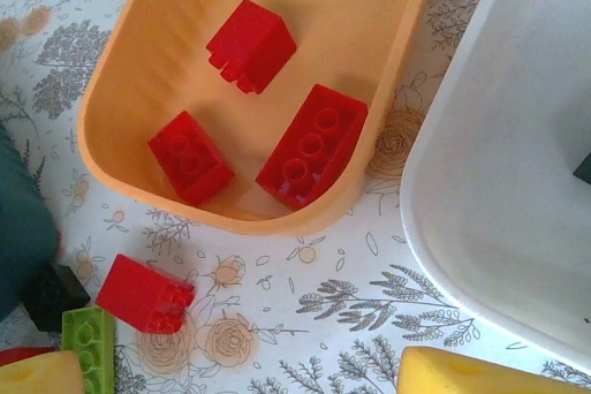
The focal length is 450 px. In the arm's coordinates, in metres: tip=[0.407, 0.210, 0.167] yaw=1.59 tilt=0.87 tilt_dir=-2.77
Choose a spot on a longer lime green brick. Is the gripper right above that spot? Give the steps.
Longer lime green brick: pixel (89, 325)
Where the gripper would land: (354, 369)
Gap right in the image ≈ -0.153 m
Gap up in the image ≈ 0.028 m
Image right, in the arm's axes = (cos(yaw), sin(yaw)) = (cos(1.59), sin(1.59)) = (-0.019, 1.000)
Image up, in the arm's axes = (-sin(yaw), cos(yaw)) = (-1.000, -0.019)
Move = gap right × image right + gap up × image up = -0.153 × (-0.019, 1.000) + 0.028 × (-1.000, -0.019) = (-0.025, -0.154) m
Target = tip + move = (0.407, 0.210) + (-0.025, -0.154) = (0.382, 0.056) m
Distance to move = √((-0.025)² + (-0.154)²) = 0.156 m
Lined up (within 0.02 m)? 0.156 ≥ 0.02, so no
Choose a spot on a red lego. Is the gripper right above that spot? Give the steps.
Red lego: pixel (252, 45)
Where the gripper would land: (354, 369)
Gap right in the image ≈ -0.031 m
Gap up in the image ≈ 0.175 m
Image right, in the arm's axes = (cos(yaw), sin(yaw)) = (cos(1.59), sin(1.59)) = (-0.019, 1.000)
Image up, in the arm's axes = (-sin(yaw), cos(yaw)) = (-1.000, -0.019)
Move = gap right × image right + gap up × image up = -0.031 × (-0.019, 1.000) + 0.175 × (-1.000, -0.019) = (-0.174, -0.034) m
Target = tip + move = (0.407, 0.210) + (-0.174, -0.034) = (0.233, 0.176) m
Distance to move = √((-0.174)² + (-0.034)²) = 0.177 m
Lined up (within 0.02 m)? 0.177 ≥ 0.02, so no
